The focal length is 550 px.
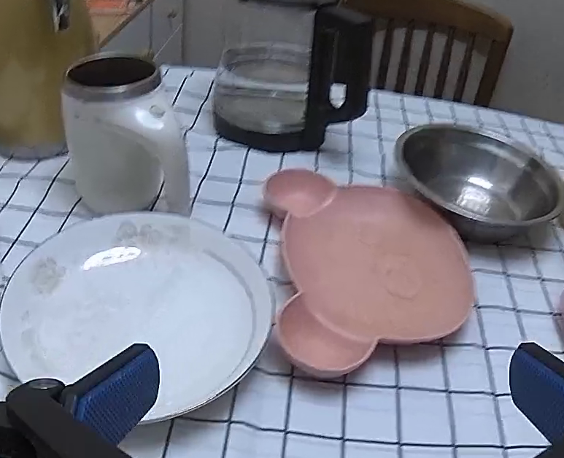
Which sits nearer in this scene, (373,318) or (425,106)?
(373,318)

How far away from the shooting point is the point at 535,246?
52.9cm

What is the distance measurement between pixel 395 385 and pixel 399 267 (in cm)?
12.9

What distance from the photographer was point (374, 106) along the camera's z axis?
74.2 centimetres

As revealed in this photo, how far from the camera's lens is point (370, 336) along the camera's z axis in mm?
399

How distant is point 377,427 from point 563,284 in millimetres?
260

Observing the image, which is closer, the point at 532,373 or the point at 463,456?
the point at 532,373

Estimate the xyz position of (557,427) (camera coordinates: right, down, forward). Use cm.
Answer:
(6.1, 4.6, 10.7)

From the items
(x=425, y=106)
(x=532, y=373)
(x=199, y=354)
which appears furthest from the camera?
(x=425, y=106)

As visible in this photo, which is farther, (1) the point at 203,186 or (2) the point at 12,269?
(1) the point at 203,186

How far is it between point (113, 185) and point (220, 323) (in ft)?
0.540

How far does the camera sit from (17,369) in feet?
1.086

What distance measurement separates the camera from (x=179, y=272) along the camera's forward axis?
45.0 cm

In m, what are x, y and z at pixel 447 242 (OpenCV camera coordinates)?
(0.150, 0.013, 0.482)

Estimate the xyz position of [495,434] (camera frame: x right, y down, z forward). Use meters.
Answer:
(0.150, 0.149, 0.351)

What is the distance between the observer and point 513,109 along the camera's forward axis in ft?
4.687

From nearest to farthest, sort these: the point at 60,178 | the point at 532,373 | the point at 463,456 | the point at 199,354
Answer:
the point at 532,373, the point at 463,456, the point at 199,354, the point at 60,178

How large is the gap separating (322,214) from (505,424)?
257 millimetres

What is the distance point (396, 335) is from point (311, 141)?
0.289 m

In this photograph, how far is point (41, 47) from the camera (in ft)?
1.620

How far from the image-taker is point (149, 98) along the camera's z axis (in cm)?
43.9

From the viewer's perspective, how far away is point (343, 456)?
0.334 m

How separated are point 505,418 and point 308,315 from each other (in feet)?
0.550
